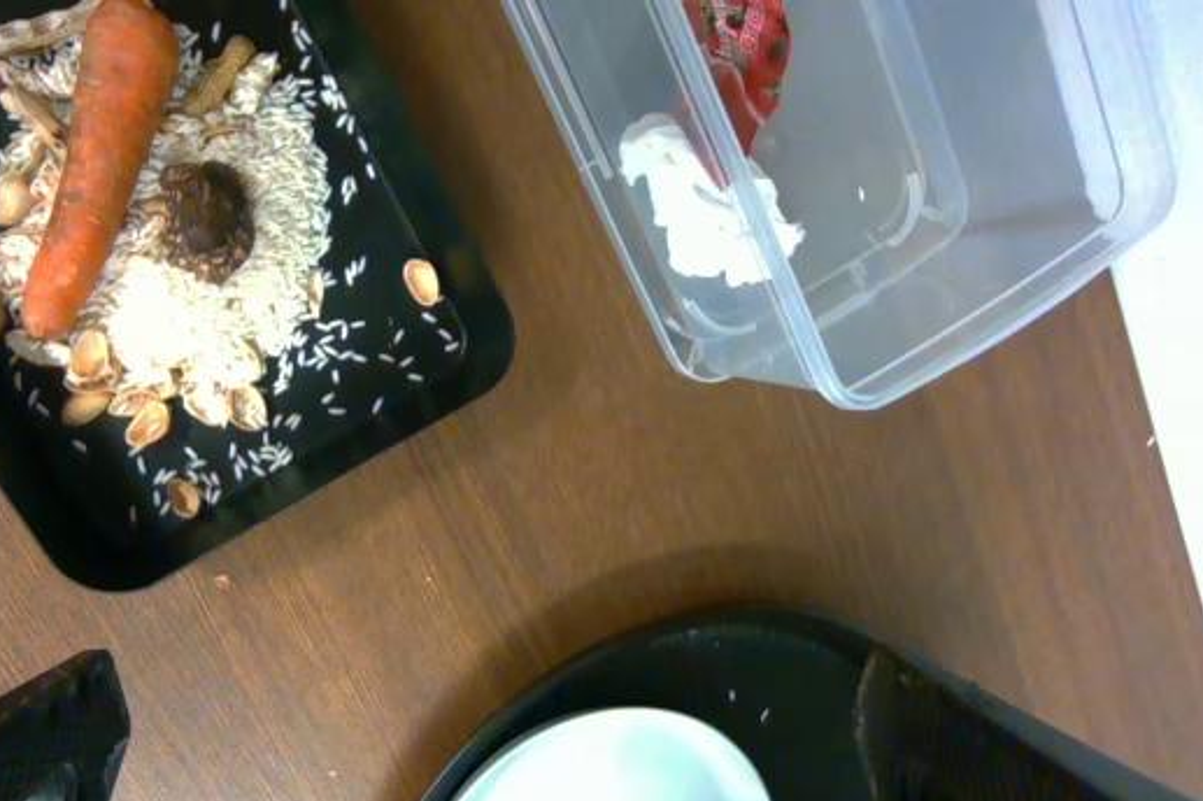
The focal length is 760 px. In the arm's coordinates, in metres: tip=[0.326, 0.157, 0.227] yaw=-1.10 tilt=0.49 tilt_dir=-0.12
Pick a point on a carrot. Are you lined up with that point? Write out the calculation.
Carrot: pixel (131, 47)
Spot straight below the gripper: (342, 474)
Offset right in the picture ≈ -0.073 m
Offset up in the picture ≈ 0.152 m
Picture right, in the arm's axes = (cos(yaw), sin(yaw)) = (cos(-1.10), sin(-1.10)) = (0.454, -0.891)
Picture up, in the arm's axes = (-sin(yaw), cos(yaw)) = (0.891, 0.454)
Move = offset right · picture right + offset up · picture up = -0.073 · (0.454, -0.891) + 0.152 · (0.891, 0.454) = (0.102, 0.134) m
New position = tip + move = (0.326, 0.157) + (0.102, 0.134) = (0.428, 0.291) m
Length of the move = √(0.102² + 0.134²) = 0.168 m
Lined up (within 0.02 m)? 0.168 ≥ 0.02, so no
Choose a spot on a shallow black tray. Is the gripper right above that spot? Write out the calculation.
Shallow black tray: pixel (80, 487)
Spot straight below the gripper: (342, 474)
Offset right in the picture ≈ -0.099 m
Offset up in the picture ≈ -0.005 m
Picture right, in the arm's axes = (cos(yaw), sin(yaw)) = (cos(-1.10), sin(-1.10)) = (0.454, -0.891)
Picture up, in the arm's axes = (-sin(yaw), cos(yaw)) = (0.891, 0.454)
Move = offset right · picture right + offset up · picture up = -0.099 · (0.454, -0.891) + (-0.005) · (0.891, 0.454) = (-0.049, 0.086) m
New position = tip + move = (0.326, 0.157) + (-0.049, 0.086) = (0.277, 0.243) m
Length of the move = √((-0.049)² + 0.086²) = 0.099 m
Lined up (within 0.02 m)? 0.099 ≥ 0.02, so no
